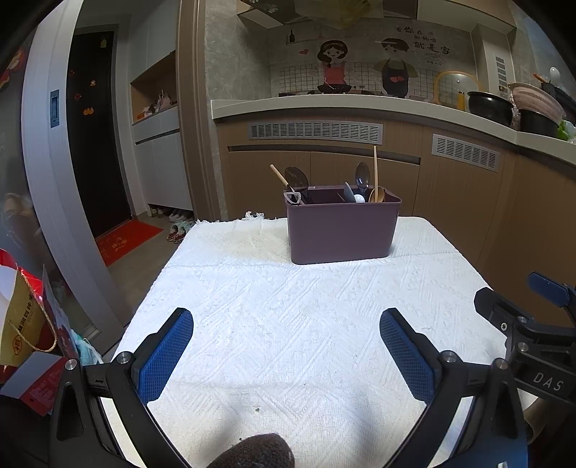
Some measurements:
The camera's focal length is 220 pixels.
pixel [264, 316] distance to camera:
27.3cm
pixel [199, 111] depth (from camera):
85.6cm
camera proximity pixel [143, 89] vs pixel [351, 64]:
pixel [351, 64]
Euclidean distance pixel [199, 111] to pixel [143, 89]:
144.8cm
pixel [371, 311] depth value:
26.8cm
nearest pick (pixel [402, 188], pixel [117, 201]):
pixel [402, 188]
